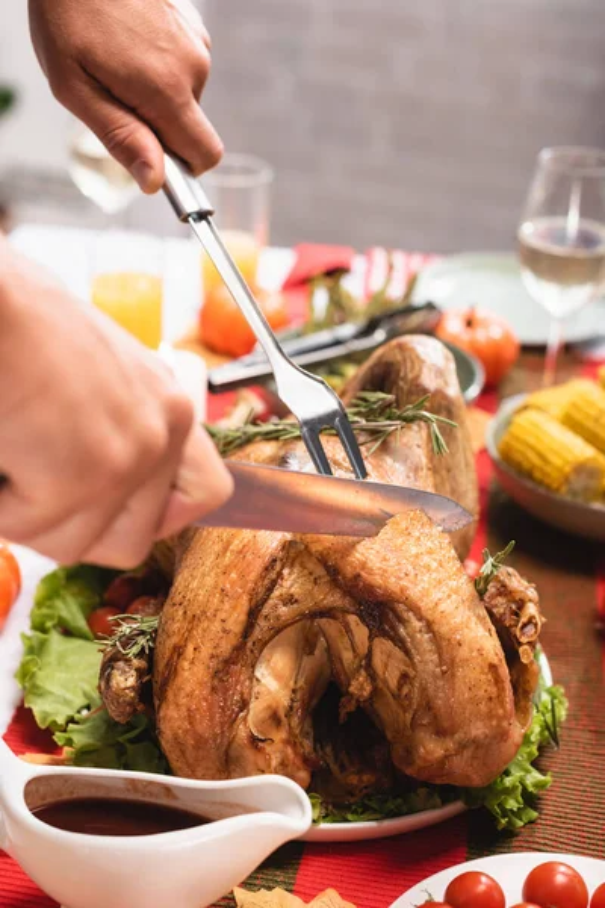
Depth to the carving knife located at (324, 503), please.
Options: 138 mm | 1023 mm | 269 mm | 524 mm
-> 1023 mm
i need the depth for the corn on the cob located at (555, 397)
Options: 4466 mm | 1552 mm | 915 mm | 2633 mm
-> 1552 mm
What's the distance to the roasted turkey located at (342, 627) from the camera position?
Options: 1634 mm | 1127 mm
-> 1127 mm
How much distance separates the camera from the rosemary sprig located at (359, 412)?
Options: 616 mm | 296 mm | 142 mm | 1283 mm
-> 1283 mm
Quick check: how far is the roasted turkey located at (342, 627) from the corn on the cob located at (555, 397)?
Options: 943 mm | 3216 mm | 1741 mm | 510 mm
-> 510 mm
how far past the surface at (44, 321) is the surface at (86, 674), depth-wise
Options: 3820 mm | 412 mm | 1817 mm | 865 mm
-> 412 mm
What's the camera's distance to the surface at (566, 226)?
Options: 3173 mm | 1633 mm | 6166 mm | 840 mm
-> 1633 mm
